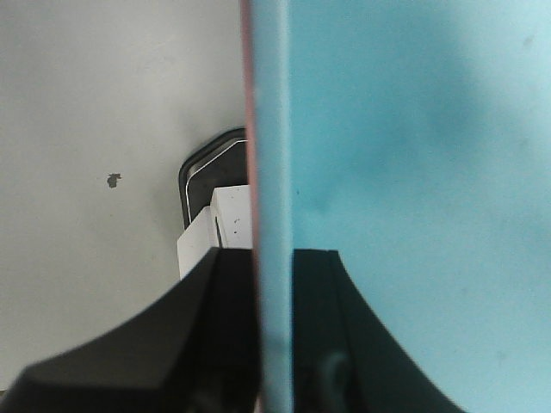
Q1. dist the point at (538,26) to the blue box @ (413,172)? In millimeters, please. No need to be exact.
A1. 72

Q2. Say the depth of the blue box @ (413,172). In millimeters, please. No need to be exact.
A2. 166

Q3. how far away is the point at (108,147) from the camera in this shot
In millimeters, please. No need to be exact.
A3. 937

